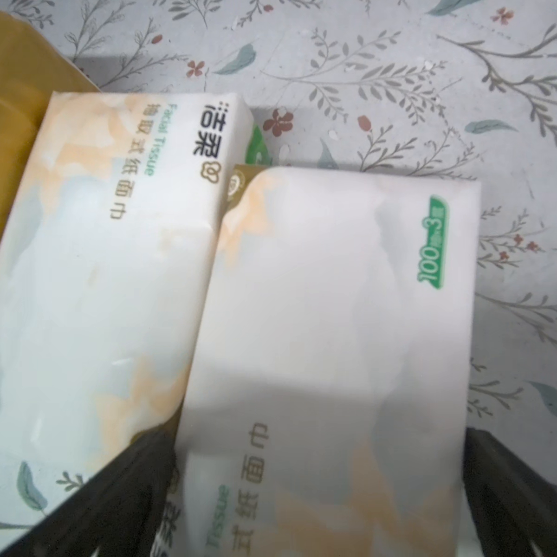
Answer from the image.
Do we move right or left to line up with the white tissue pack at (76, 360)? Left.
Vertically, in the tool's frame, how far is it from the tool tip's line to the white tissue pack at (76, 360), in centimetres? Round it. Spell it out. Up two centimetres.
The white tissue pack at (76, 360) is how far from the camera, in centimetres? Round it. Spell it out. Ten centimetres.
